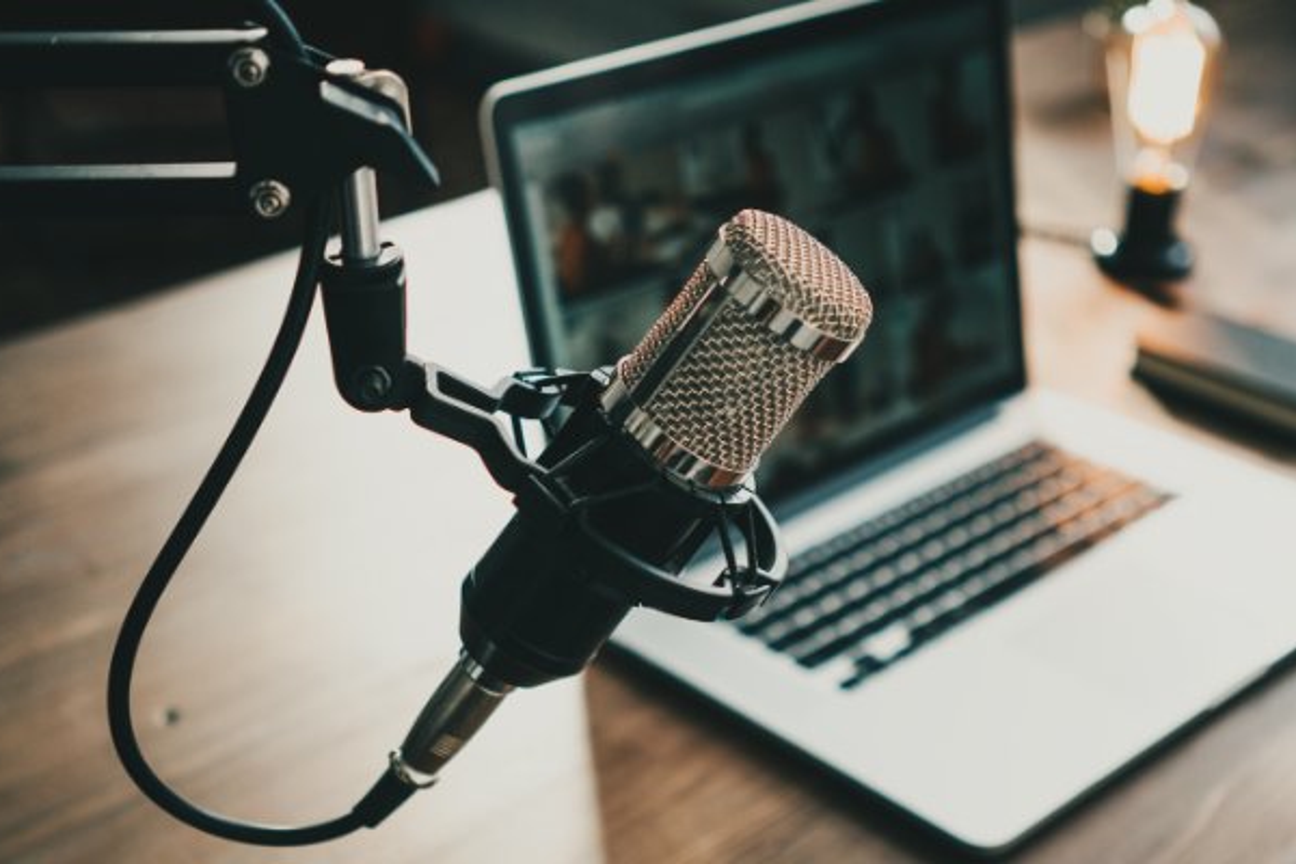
[INFO] estimated width of the microphone mesh head at x=746, y=344: 4 centimeters
[INFO] longest side of the condenser microphone: 19 centimeters
[INFO] the microphone mesh head at x=746, y=344 distance from viewpoint: 64 centimeters
